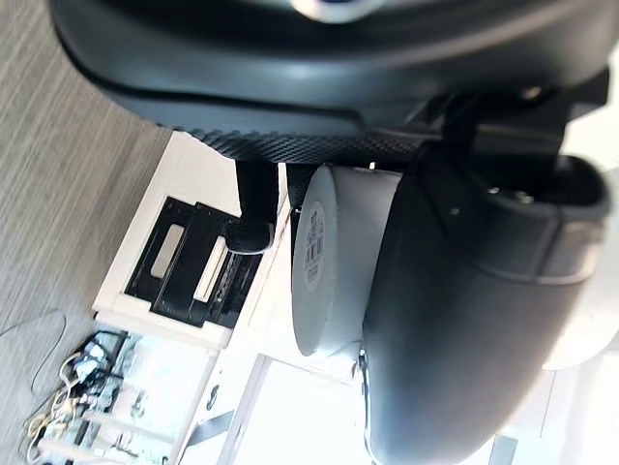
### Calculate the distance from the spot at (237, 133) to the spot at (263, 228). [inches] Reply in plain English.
Around 2.7 in, point to point.

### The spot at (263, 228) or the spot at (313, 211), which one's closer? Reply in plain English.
the spot at (313, 211)

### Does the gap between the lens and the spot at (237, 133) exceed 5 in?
no

